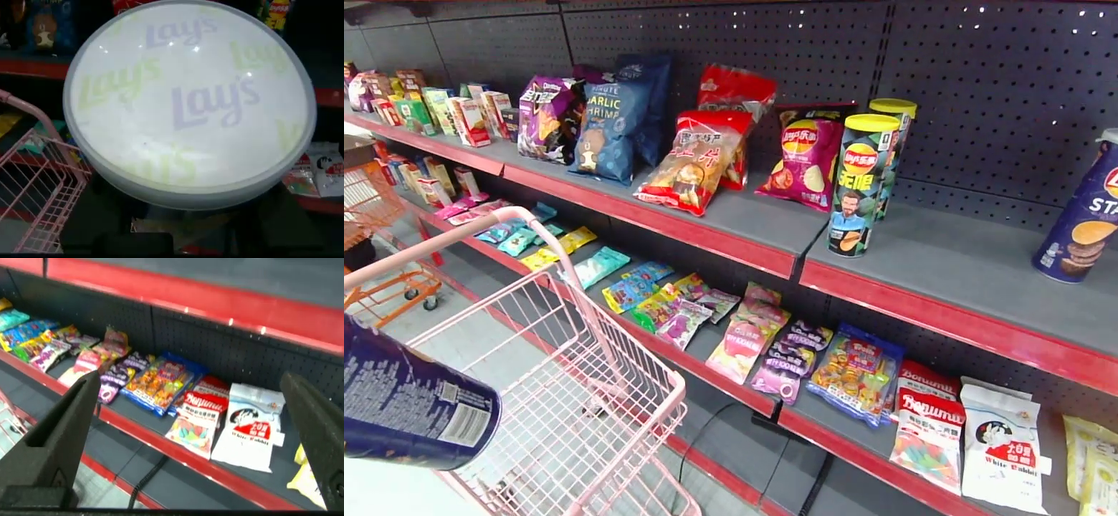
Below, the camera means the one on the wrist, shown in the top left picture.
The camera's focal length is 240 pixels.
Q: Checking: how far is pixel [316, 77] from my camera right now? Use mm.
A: 622 mm.
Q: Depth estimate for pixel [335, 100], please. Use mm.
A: 587 mm.
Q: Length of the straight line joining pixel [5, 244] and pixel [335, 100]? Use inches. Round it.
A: 58 in.
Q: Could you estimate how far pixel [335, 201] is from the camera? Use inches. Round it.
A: 33 in.
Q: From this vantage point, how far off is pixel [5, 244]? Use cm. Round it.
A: 110 cm.
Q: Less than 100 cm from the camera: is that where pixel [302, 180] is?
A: Yes.
